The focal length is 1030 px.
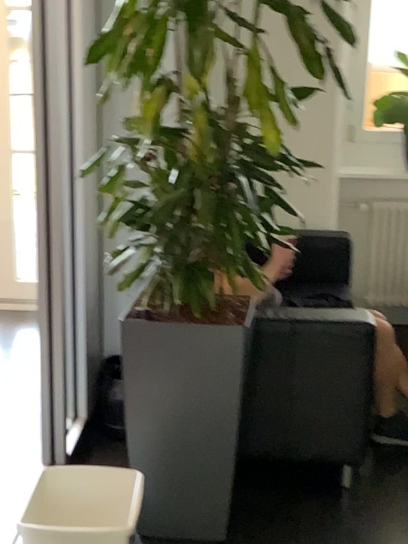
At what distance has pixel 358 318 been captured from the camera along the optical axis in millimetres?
3592

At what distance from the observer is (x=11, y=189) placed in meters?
3.32

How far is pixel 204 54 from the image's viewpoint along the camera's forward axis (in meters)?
2.89

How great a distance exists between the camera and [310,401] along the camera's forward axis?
3.60 m

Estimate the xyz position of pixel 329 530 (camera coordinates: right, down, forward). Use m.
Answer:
(0.42, 0.87, 3.41)

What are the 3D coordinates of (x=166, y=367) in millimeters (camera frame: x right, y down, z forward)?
(-116, 293, 3143)

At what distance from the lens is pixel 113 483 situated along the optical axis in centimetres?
300

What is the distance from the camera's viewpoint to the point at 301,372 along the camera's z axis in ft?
11.7

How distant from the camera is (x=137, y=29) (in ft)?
9.53

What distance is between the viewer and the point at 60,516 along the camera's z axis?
2.78 meters

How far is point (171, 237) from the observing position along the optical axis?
3081 millimetres
